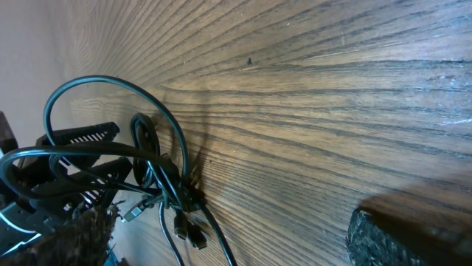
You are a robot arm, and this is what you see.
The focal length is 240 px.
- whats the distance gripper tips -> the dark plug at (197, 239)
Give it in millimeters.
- 124 mm
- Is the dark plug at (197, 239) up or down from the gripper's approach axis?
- down
